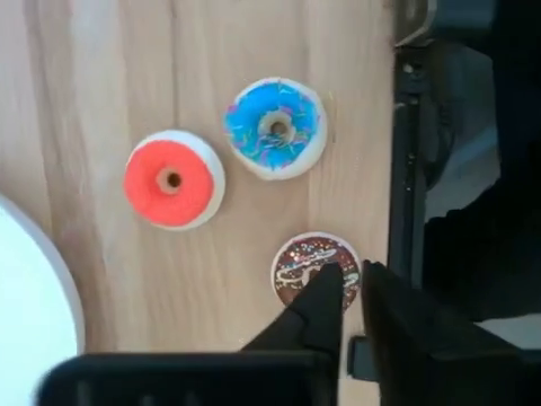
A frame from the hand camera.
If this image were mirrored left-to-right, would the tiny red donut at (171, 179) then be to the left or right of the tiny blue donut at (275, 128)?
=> right
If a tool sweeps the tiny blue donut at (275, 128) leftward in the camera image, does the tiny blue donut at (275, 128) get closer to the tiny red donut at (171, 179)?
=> yes
